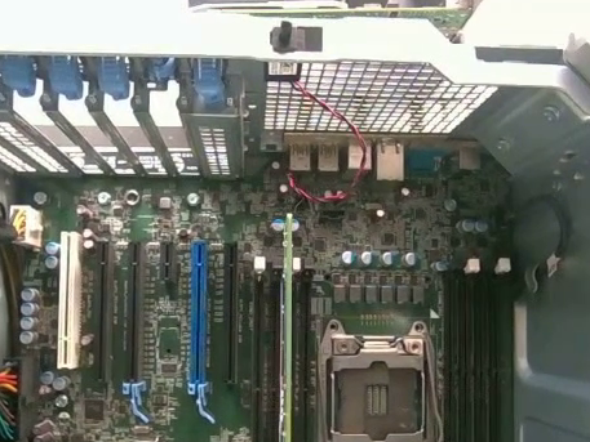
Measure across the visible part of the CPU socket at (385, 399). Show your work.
Real size ~ 7.6 cm
Endpoints: (319, 399), (435, 399)
Size in the image = 435 - 319 = 116 px
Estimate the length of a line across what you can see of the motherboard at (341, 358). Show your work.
Real size ~ 30.5 cm
Endpoints: (42, 373), (511, 350)
Size in the image = sqrt((511 - 42)**2 + (373 - 350)**2) = 470 px
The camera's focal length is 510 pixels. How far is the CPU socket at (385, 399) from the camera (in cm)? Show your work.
Distance = focal length * real size / size in the image = 510 * 7.6 / 116 = 33.4 cm
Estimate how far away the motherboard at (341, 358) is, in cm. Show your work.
Distance = focal length * real size / size in the image = 510 * 30.5 / 470 = 33.1 cm
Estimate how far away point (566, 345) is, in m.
0.286
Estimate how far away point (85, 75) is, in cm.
22.1
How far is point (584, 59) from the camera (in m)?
0.200
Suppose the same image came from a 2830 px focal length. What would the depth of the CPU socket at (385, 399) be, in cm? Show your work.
Distance = focal length * real size / size in the image = 2830 * 7.6 / 116 = 185.4 cm
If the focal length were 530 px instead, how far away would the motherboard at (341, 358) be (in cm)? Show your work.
Distance = focal length * real size / size in the image = 530 * 30.5 / 470 = 34.4 cm
